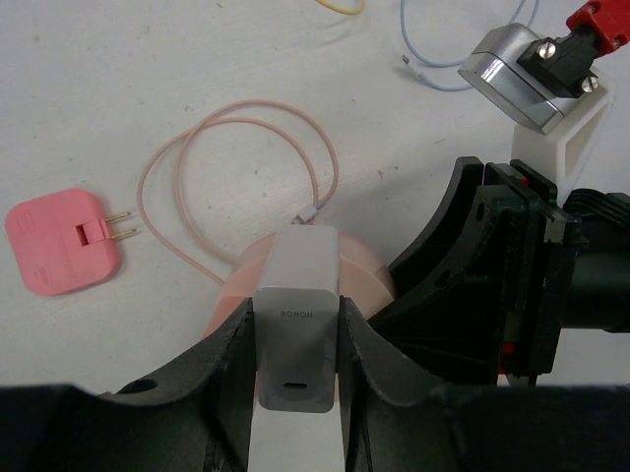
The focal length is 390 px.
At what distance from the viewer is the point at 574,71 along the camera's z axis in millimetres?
134

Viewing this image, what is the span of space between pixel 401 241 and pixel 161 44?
24.1cm

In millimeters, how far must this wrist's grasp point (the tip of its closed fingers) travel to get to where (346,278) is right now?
41

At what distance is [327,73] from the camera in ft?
1.03

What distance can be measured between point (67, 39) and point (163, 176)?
0.12m

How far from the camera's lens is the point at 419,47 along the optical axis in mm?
334

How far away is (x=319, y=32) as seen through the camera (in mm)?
317

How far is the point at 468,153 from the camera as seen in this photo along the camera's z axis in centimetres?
33.4

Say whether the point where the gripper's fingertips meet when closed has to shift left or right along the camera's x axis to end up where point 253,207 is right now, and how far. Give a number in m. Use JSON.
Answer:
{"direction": "left", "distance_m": 0.044}

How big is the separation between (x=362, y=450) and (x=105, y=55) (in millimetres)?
317

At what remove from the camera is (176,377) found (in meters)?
0.08

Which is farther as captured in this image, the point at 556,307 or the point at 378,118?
the point at 378,118

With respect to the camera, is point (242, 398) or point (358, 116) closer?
point (242, 398)

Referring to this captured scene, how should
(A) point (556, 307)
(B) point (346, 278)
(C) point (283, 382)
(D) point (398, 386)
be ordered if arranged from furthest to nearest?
(B) point (346, 278) → (A) point (556, 307) → (C) point (283, 382) → (D) point (398, 386)

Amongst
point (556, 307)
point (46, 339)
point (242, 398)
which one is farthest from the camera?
point (46, 339)

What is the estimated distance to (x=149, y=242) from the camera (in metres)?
0.28

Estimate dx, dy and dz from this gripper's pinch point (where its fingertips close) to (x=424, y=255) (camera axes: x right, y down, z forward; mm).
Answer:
(64, -16, 60)

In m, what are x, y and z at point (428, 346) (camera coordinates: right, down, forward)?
(0.051, 0.051, 0.181)

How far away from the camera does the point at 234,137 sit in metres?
0.29

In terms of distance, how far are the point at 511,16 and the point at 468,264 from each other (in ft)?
1.06

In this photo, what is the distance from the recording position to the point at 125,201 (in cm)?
27.5

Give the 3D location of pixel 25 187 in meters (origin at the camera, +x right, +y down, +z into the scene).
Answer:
(-0.205, -0.036, 0.262)

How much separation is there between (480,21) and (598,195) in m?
0.26

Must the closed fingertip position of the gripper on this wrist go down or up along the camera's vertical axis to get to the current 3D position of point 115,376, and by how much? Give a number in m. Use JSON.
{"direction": "down", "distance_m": 0.071}

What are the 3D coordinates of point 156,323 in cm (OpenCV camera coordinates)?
(-11.8, 6.0, 27.2)

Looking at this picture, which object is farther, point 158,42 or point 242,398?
point 158,42
